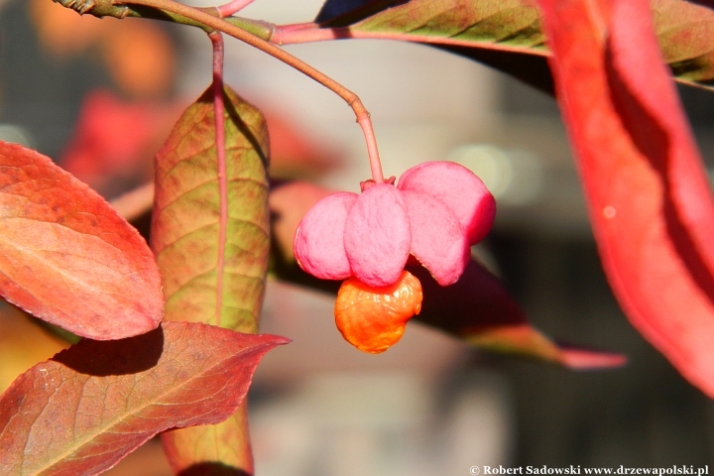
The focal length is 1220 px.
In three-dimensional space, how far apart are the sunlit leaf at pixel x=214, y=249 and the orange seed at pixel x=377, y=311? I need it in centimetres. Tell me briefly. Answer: I get 2.0 centimetres.
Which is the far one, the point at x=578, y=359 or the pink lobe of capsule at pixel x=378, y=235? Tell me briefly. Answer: The more distant is the point at x=578, y=359.
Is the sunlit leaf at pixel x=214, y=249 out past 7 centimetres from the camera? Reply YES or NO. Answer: YES
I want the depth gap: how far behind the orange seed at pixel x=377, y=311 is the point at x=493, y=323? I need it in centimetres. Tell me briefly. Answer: It's 3.3 centimetres deeper.
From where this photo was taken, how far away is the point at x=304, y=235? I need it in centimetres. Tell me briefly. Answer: 10.5 centimetres, roughly.
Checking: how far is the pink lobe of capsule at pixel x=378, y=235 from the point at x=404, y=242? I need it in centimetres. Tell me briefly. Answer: It's about 0.2 centimetres.
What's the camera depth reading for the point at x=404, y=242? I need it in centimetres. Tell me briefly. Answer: The depth is 10.0 centimetres.
